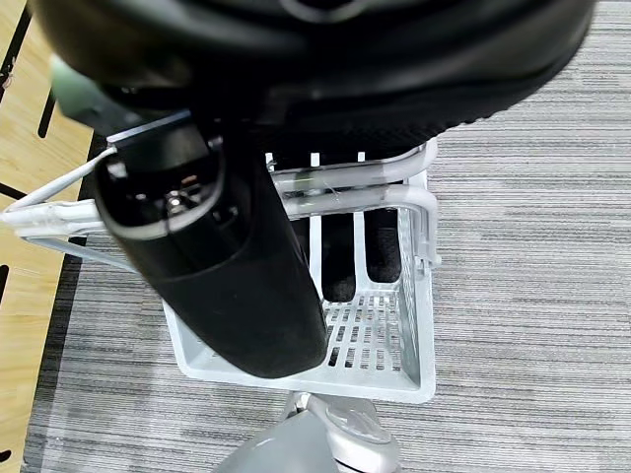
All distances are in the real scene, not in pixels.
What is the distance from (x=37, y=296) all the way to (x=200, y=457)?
0.436 metres

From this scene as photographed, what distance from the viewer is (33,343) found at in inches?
21.54

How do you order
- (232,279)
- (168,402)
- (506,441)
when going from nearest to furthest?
(232,279) → (506,441) → (168,402)

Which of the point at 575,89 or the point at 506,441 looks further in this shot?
the point at 575,89

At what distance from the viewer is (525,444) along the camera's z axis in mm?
526

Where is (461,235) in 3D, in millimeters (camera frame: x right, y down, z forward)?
(304, -24, 621)

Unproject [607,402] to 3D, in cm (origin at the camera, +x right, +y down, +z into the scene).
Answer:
(52.4, 28.1, 52.7)

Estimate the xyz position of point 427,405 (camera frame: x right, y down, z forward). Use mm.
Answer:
(208, 296, 556)

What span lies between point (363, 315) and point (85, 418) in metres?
0.631

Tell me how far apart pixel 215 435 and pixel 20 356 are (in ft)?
1.241

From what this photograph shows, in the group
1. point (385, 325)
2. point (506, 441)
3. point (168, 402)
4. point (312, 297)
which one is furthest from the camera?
point (168, 402)

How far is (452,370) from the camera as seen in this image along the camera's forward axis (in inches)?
22.26

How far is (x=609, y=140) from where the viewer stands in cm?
63.8

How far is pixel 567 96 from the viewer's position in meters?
0.672

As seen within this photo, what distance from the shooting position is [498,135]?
665 millimetres

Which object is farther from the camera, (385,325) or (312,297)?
(385,325)

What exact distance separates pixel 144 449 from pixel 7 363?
0.957 feet

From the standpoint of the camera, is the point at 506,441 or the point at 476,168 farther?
the point at 476,168

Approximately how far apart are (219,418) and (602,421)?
706 mm

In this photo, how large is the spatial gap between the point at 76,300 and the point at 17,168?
30.7cm

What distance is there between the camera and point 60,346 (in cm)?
65.0

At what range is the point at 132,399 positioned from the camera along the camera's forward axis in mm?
613

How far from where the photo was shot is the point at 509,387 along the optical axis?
54.9 cm
